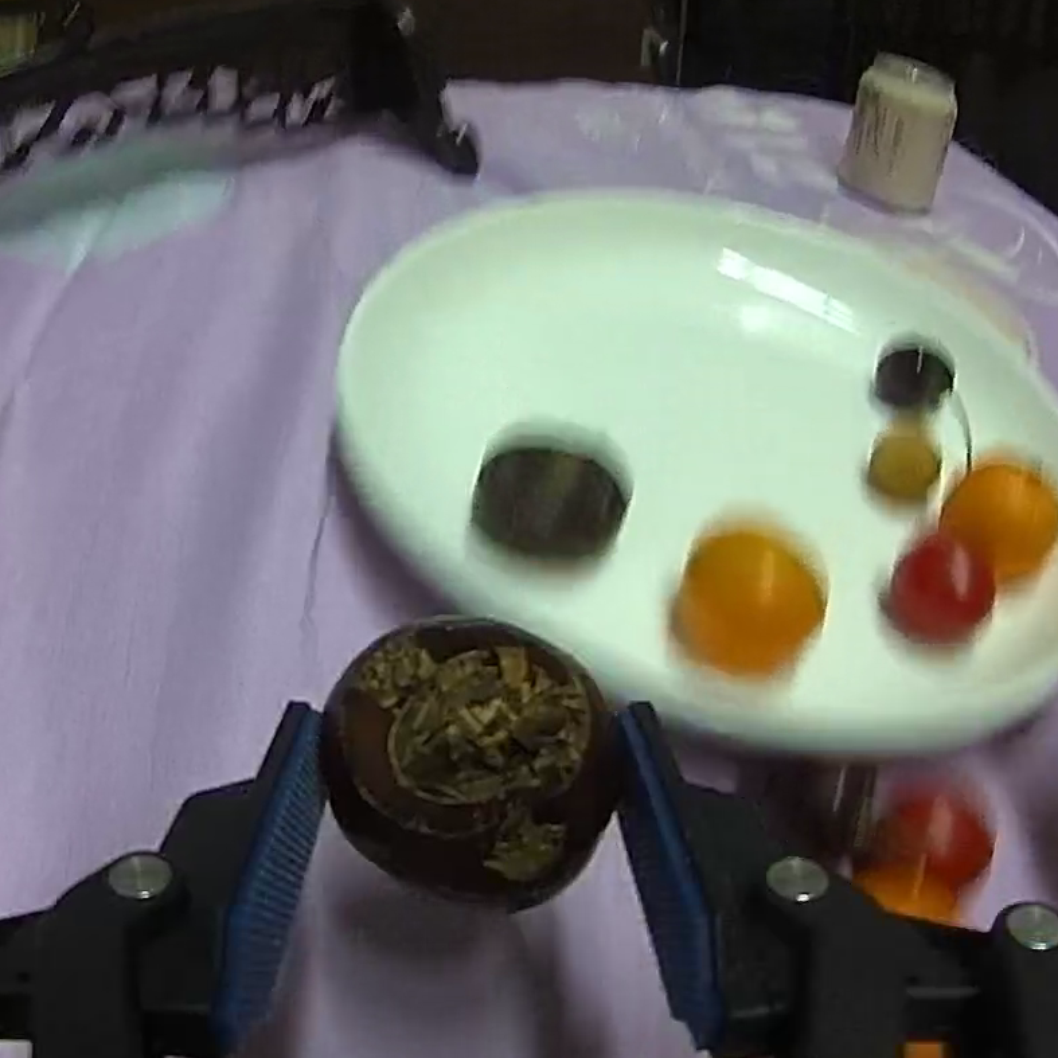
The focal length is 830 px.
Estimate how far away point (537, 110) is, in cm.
50.5
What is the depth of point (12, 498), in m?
0.24
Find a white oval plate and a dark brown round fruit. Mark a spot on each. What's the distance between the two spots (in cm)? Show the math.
White oval plate: at (601, 291), depth ≈ 31.4 cm
Dark brown round fruit: at (473, 764), depth ≈ 10.3 cm
Offset across the image ≈ 13.0 cm
Depth offset = 31.4 - 10.3 = 21.1 cm
Distance = √(offset across the image² + depth offset²) = √(13.0² + 21.1²) = 24.8 cm
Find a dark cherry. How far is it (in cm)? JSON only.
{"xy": [913, 371], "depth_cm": 26.6}
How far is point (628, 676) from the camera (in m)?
0.16
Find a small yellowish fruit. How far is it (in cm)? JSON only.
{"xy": [906, 461], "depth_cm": 23.4}
